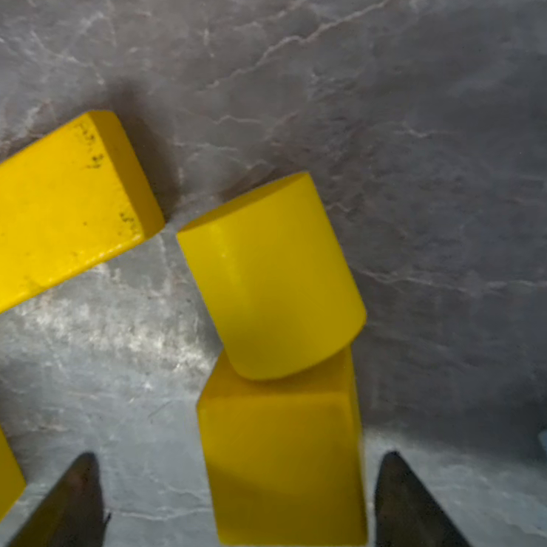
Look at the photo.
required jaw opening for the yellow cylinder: 3 cm
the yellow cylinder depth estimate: 9 cm
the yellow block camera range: 9 cm
